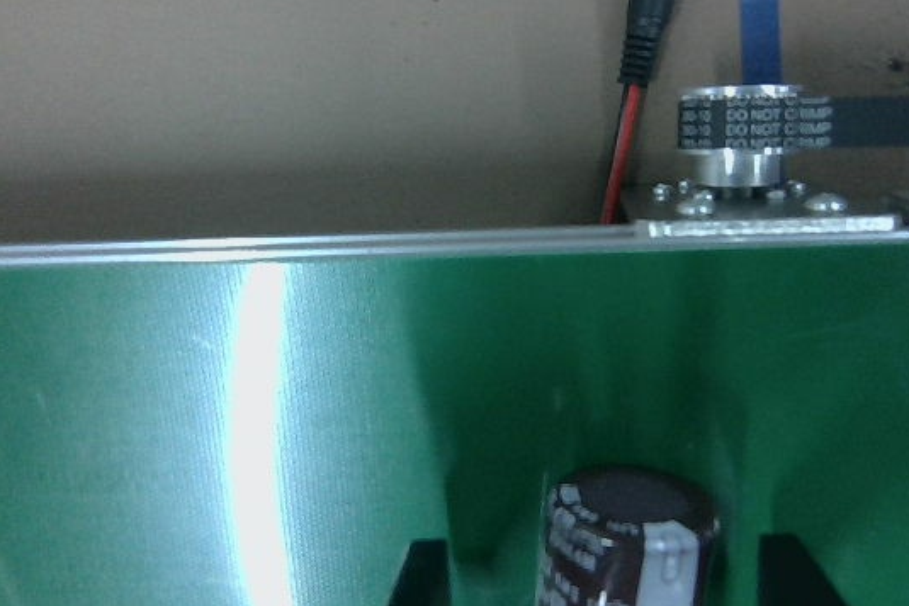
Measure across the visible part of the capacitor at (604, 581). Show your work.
Actual span ≈ 2.9 cm
Endpoints: (538, 575), (702, 591)
Span in pixels = √((702 - 538)² + (591 - 575)²) = 165 px
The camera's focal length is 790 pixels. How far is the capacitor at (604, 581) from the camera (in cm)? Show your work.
Depth = focal length × actual span / span in pixels = 790 × 2.9 / 165 = 13.9 cm
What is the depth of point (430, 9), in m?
0.200
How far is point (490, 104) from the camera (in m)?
0.204
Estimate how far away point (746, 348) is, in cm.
14.8
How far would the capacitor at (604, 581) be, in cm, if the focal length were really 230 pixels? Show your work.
Depth = focal length × actual span / span in pixels = 230 × 2.9 / 165 = 4.0 cm
